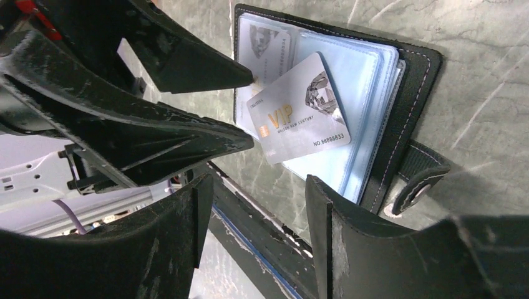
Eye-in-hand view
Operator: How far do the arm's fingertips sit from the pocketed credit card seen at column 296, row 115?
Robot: 5.3 centimetres
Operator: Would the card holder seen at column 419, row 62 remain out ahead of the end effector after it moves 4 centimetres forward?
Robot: no
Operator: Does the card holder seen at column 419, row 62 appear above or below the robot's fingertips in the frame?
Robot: above
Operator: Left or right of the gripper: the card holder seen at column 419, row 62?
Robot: right
